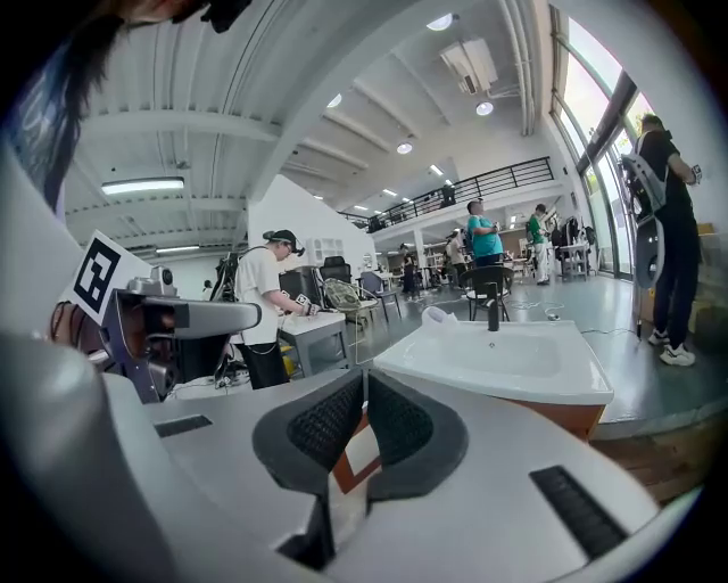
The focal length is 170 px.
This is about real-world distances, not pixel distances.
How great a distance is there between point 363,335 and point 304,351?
1.23 m

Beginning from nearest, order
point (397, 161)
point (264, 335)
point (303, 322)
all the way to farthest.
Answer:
point (264, 335)
point (303, 322)
point (397, 161)

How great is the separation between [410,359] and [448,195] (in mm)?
6869

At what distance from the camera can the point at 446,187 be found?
5.56 meters

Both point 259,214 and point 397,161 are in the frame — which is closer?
point 259,214

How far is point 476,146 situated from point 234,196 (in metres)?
7.05

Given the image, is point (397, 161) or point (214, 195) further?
point (397, 161)

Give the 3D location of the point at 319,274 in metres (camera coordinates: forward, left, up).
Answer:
(2.915, 0.803, 0.209)

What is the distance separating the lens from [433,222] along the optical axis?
5.88 metres

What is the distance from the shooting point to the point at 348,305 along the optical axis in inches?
57.97

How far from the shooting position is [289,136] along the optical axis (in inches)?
55.23

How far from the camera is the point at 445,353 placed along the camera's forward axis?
51.5cm

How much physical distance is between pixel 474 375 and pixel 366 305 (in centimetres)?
118.1

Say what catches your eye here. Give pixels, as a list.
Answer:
- sink [501,359]

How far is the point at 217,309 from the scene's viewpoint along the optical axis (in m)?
0.12

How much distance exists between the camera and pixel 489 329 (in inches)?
22.10

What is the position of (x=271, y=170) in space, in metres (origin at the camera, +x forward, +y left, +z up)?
(1.902, 1.272, 1.576)

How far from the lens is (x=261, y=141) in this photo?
158.9 centimetres
